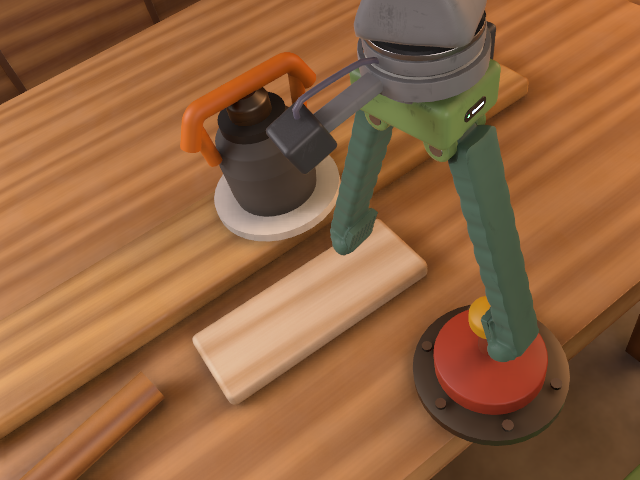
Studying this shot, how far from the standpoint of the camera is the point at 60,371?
0.771 m

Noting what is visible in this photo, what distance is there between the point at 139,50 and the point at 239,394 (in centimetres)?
87.4

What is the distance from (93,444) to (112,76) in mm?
814

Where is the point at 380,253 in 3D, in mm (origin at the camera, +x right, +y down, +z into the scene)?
(79, 18, 804)

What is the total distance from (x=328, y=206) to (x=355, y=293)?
0.141 meters

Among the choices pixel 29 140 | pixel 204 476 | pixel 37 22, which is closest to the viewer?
pixel 204 476

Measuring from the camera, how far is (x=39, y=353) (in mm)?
795

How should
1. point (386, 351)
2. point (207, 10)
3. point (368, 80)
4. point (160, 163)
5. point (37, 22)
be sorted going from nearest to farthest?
point (368, 80), point (386, 351), point (160, 163), point (207, 10), point (37, 22)

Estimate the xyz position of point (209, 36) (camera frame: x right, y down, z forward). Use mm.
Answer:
(-231, -426, 1286)

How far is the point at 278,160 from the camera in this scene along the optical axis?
78.3 centimetres

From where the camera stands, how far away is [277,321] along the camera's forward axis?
766 mm

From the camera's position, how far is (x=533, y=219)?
828 mm

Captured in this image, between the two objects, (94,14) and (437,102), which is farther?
(94,14)

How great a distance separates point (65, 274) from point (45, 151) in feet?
1.067

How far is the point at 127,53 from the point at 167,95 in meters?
0.210

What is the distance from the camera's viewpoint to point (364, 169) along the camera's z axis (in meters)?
0.432

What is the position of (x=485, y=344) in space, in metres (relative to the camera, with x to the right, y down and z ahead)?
(0.171, 0.108, 0.634)

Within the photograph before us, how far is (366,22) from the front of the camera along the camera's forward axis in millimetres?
288

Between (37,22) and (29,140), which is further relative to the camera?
(37,22)

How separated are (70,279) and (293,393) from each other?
372mm

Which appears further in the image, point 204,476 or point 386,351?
point 386,351

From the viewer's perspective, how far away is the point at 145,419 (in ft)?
2.447

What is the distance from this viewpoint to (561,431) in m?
1.407
